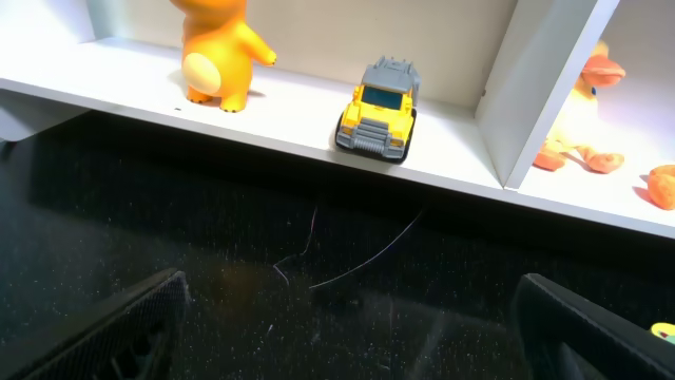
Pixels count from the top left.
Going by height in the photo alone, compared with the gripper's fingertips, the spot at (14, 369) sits lower.
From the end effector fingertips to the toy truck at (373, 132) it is 188 mm.
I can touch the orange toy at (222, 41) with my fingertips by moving 113 mm left, 57 mm up and 254 mm forward.
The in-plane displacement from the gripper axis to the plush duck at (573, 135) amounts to 221 mm right and 26 mm down.
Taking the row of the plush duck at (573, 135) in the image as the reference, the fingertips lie below it.
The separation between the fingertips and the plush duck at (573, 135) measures 346 mm.
